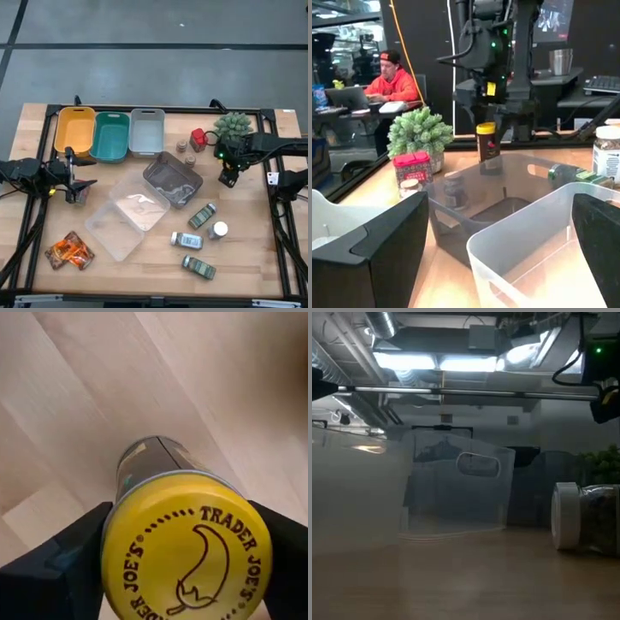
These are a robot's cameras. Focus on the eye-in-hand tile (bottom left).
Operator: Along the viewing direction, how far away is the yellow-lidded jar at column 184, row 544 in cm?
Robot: 7.3 centimeters
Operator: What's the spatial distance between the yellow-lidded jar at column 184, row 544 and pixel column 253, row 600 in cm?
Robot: 2.6 centimeters
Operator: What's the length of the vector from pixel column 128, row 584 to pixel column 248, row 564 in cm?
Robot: 3.3 centimeters
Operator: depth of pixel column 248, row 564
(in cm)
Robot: 7.5 centimeters
